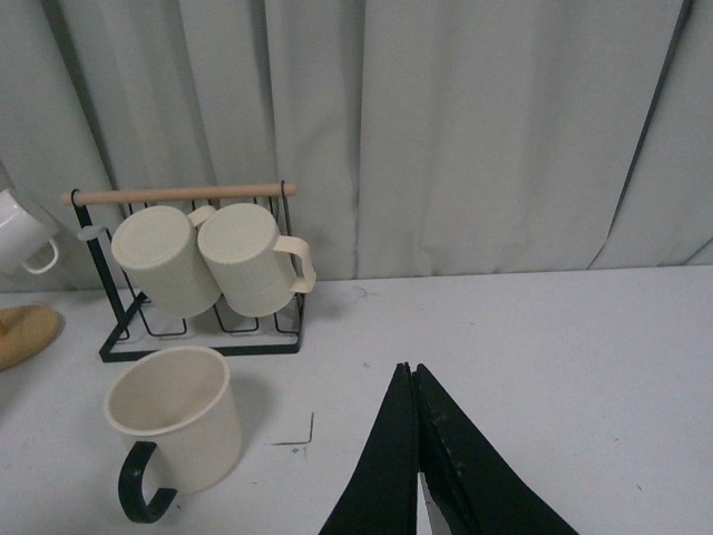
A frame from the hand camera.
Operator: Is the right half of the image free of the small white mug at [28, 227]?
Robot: yes
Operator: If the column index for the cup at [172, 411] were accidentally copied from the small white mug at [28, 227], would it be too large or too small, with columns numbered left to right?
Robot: too small
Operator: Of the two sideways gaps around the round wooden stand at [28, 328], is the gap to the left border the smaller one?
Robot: yes
